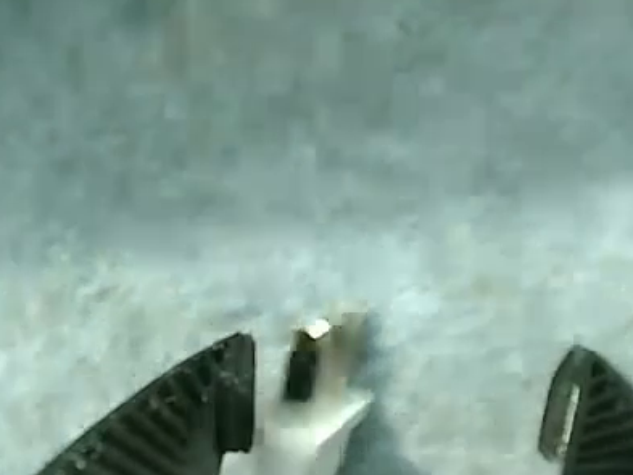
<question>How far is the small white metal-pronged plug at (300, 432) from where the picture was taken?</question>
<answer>About 12.7 centimeters</answer>
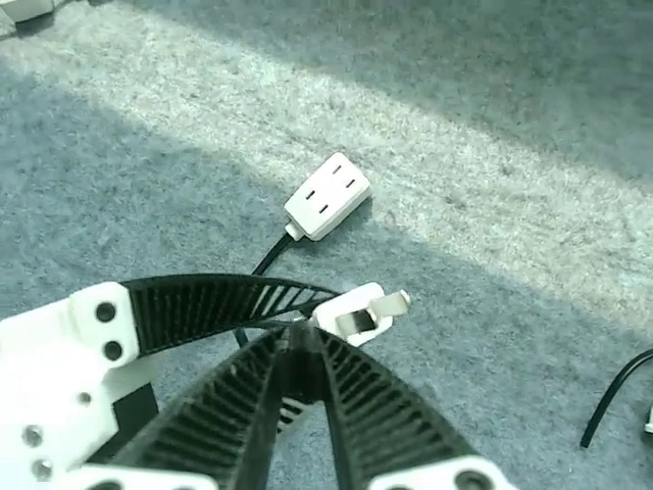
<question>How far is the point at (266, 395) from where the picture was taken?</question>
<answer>About 9.7 centimeters</answer>
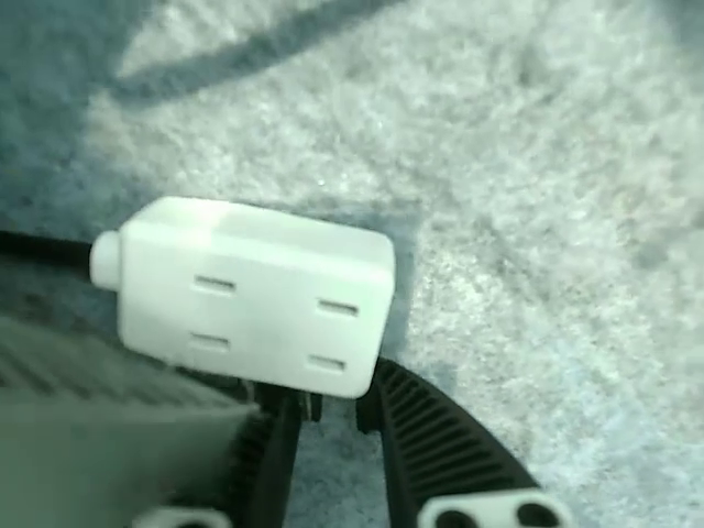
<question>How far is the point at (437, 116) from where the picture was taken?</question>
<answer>About 9.3 centimeters</answer>
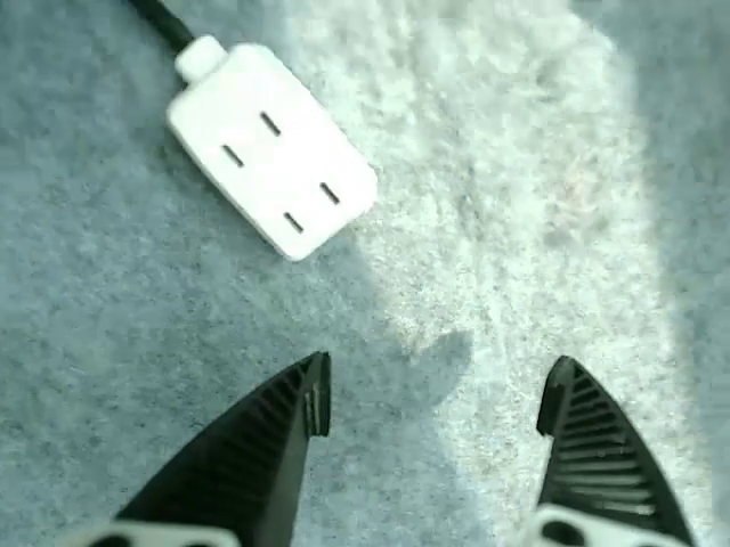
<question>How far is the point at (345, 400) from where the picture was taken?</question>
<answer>About 17.9 centimeters</answer>
